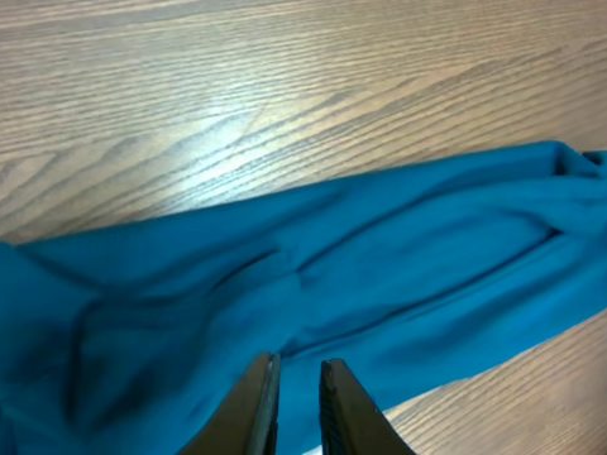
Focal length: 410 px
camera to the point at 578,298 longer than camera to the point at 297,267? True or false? true
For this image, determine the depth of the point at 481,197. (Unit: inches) 15.7
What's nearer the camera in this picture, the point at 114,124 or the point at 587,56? point at 114,124
